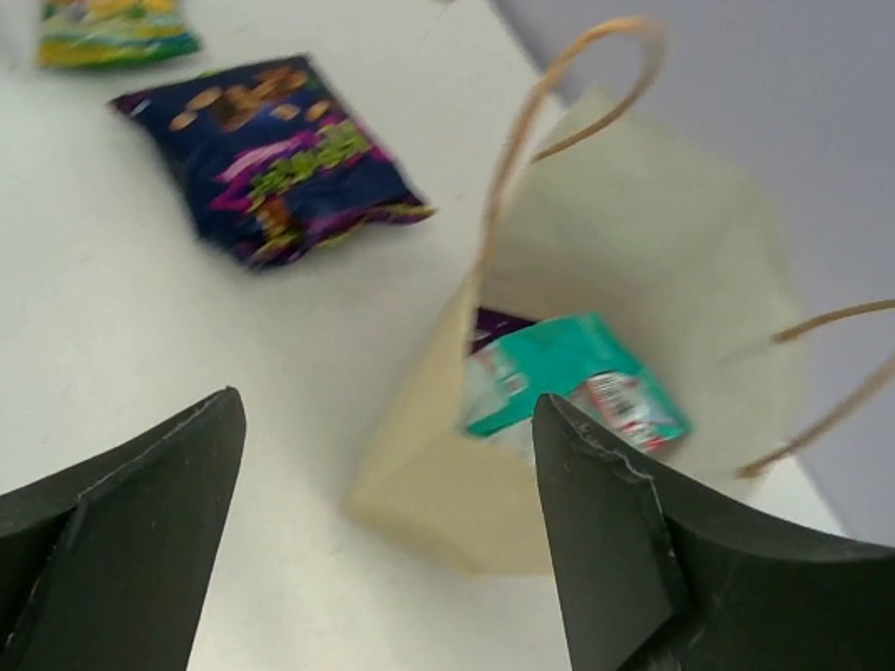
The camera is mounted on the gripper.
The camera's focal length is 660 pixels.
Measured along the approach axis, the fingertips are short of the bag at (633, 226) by 0.23 m.
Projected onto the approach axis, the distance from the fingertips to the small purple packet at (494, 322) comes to 0.27 m.
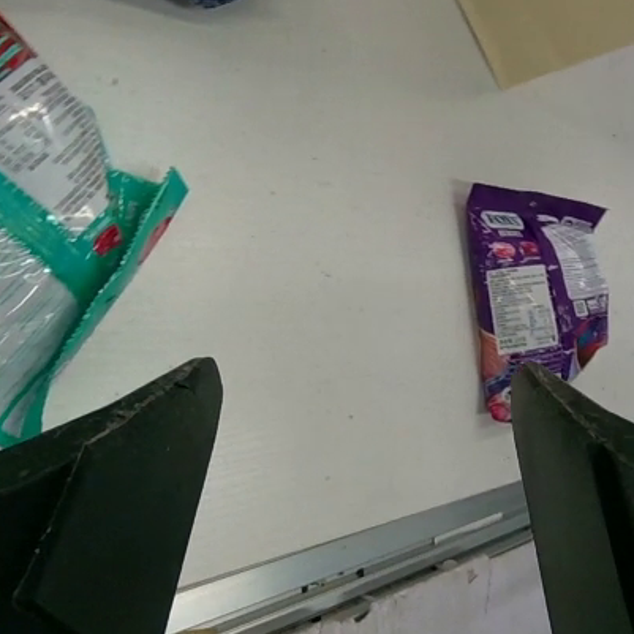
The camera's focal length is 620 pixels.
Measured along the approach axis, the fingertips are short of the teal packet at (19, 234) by 0.09 m.
